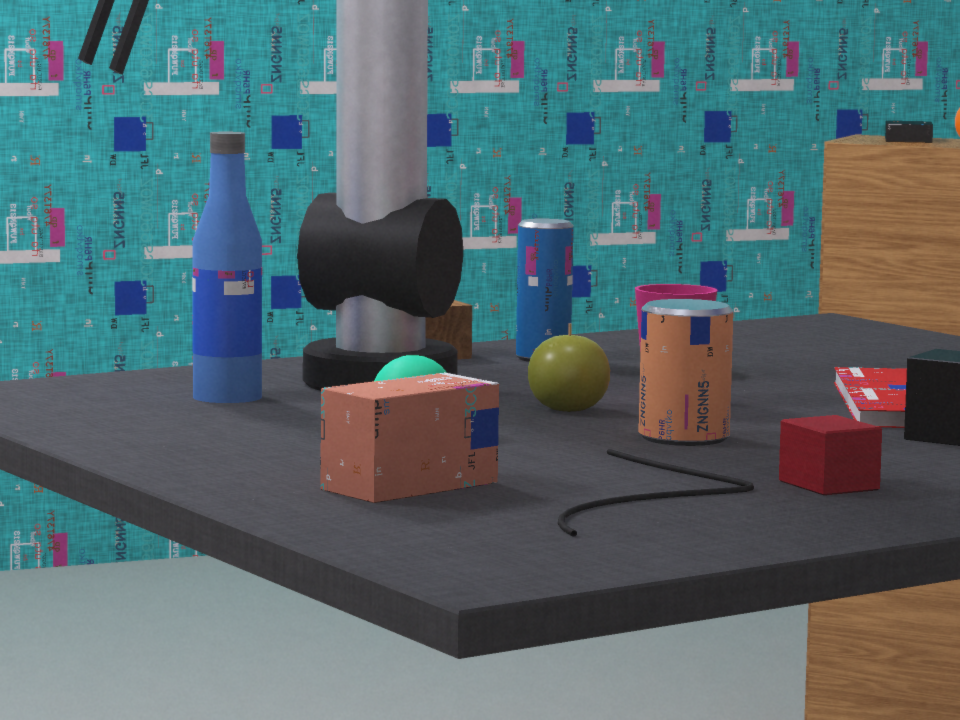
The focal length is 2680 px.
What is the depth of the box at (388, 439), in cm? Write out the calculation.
Real size ≈ 13.4 cm
Endpoints: (321, 448), (498, 426)
Size in the image = sqrt((498 - 321)^2 + (448 - 426)^2) = 178 px
Distance from the camera = focal length * real size / size in the image = 2680 * 13.4 / 178 = 201.8 cm
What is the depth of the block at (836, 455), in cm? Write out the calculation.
Real size ≈ 7.5 cm
Endpoints: (780, 455), (880, 455)
Size in the image = 880 - 780 = 100 px
Distance from the camera = focal length * real size / size in the image = 2680 * 7.5 / 100 = 201.0 cm
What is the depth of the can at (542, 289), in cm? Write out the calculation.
Real size ≈ 5.2 cm
Endpoints: (517, 289), (571, 291)
Size in the image = sqrt((571 - 517)^2 + (291 - 289)^2) = 54 px
Distance from the camera = focal length * real size / size in the image = 2680 * 5.2 / 54 = 258.1 cm
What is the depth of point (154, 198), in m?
5.514
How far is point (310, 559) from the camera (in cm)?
175.0
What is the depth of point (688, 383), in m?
2.140
